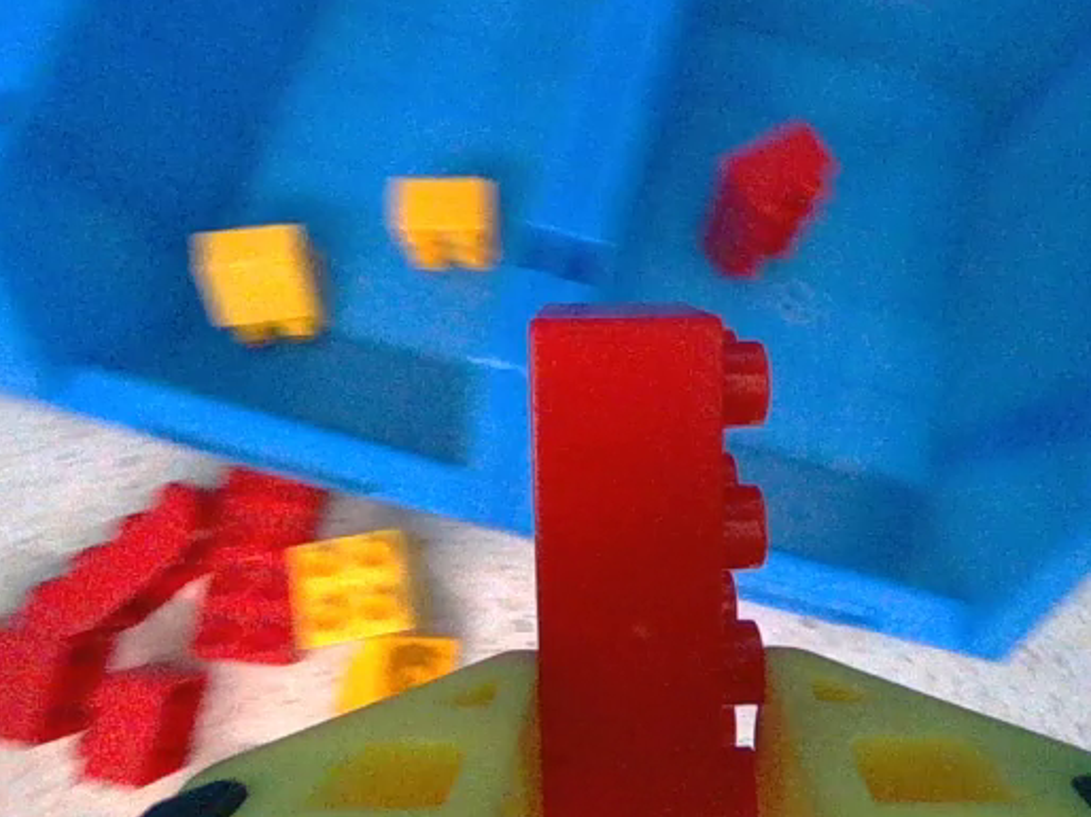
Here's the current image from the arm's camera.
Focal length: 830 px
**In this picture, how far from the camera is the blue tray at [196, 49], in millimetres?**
Relative to the camera, the blue tray at [196, 49] sits at a depth of 268 millimetres.

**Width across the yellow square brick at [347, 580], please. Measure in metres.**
A grasp on the yellow square brick at [347, 580] requires a jaw opening of about 0.036 metres.

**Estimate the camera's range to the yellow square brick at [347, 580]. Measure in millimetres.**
The yellow square brick at [347, 580] appears at a camera distance of 254 millimetres.

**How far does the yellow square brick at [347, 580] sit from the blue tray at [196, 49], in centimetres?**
Taking depth into account, the blue tray at [196, 49] and the yellow square brick at [347, 580] are 17.9 centimetres apart.

